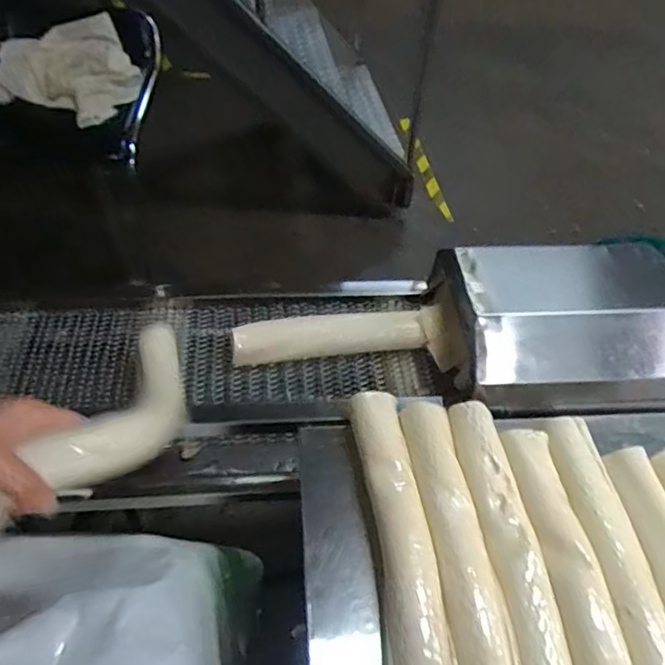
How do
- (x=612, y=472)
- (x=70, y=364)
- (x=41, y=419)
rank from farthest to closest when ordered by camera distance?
(x=70, y=364)
(x=612, y=472)
(x=41, y=419)

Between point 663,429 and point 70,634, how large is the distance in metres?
0.65

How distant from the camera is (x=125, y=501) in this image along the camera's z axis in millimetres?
666

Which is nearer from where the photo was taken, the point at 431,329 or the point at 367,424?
the point at 367,424

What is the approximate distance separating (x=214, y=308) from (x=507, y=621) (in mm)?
476

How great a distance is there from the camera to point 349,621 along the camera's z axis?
507 mm

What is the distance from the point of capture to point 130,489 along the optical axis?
66.4cm

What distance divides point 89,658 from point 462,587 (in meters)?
0.36

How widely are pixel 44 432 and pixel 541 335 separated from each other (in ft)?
1.53

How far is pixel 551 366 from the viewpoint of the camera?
0.60m

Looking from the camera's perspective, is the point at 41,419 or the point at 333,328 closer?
the point at 41,419

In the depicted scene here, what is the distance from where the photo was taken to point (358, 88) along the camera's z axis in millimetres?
2213

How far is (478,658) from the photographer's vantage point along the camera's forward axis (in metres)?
0.44

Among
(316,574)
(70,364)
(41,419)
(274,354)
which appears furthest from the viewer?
(70,364)

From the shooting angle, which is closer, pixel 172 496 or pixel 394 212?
pixel 172 496

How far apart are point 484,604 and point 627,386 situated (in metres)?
0.29

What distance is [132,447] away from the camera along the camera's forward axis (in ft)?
1.50

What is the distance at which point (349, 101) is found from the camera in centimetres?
224.1

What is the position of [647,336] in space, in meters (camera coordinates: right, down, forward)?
(0.327, 0.005, 0.601)

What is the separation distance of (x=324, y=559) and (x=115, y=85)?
1.17 metres

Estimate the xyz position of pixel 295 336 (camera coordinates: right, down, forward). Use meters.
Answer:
(-0.041, 0.005, 0.653)

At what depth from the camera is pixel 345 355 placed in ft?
2.19

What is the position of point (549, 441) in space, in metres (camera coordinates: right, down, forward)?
(0.218, 0.109, 0.579)
